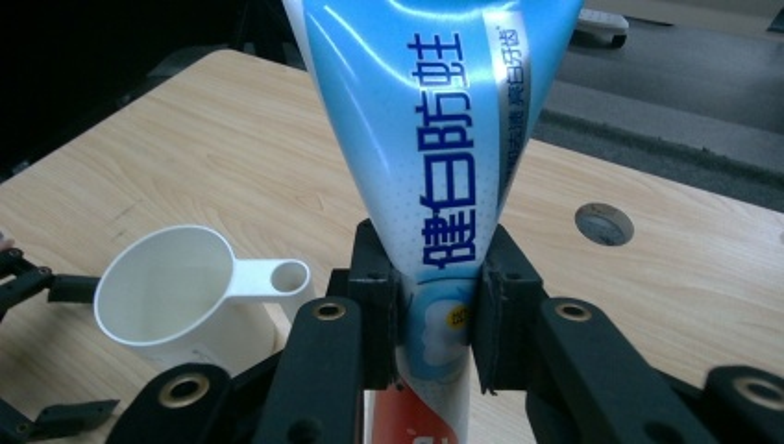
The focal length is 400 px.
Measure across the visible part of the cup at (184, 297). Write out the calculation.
Actual size ≈ 10.2 cm
Edge pixels: (106, 270), (270, 328)
Size in pixels = √((270 - 106)² + (328 - 270)²) = 174 px
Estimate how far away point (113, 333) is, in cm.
20.4
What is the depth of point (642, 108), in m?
1.41
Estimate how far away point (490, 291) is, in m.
0.08
